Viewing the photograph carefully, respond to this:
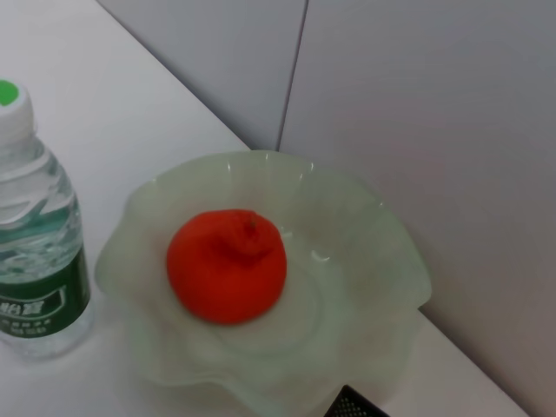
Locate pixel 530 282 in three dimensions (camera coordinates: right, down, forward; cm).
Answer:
(16.0, 4.7, 34.5)

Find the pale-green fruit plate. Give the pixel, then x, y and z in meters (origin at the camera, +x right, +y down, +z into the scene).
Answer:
(365,261), at (0.062, 0.040, 0.400)

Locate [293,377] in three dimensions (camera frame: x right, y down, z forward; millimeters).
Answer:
(6, 111, 350)

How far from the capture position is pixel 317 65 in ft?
1.386

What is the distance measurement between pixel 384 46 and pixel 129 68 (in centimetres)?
32.4

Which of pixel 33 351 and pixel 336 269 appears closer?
pixel 33 351

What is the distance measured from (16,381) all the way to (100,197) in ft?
0.541

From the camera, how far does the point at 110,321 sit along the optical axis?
1.186 feet

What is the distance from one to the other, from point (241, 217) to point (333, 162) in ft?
0.439

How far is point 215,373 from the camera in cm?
34.3

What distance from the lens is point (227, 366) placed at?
13.78 inches

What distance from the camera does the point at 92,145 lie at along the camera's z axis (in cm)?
48.3

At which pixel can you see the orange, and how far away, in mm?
(228, 265), 346 mm

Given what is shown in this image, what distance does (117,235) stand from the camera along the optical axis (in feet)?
1.127

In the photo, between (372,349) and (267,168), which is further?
(267,168)

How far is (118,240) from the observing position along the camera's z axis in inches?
13.50

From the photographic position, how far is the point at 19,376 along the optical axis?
325mm

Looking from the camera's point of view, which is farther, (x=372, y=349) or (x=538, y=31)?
(x=372, y=349)

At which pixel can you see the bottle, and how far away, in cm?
[35,252], 26.5 cm

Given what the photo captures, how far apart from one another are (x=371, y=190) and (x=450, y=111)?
0.099 m
